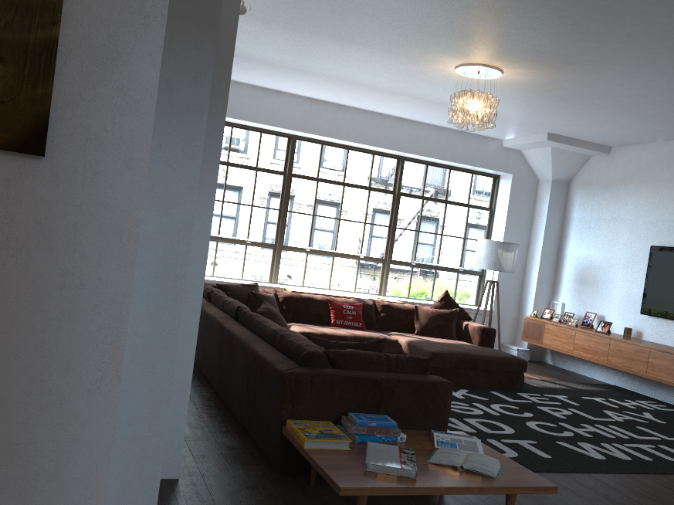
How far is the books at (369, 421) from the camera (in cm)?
360.3
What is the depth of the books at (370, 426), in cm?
360.4
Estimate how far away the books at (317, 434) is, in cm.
343.0
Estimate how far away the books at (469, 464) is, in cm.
334.6
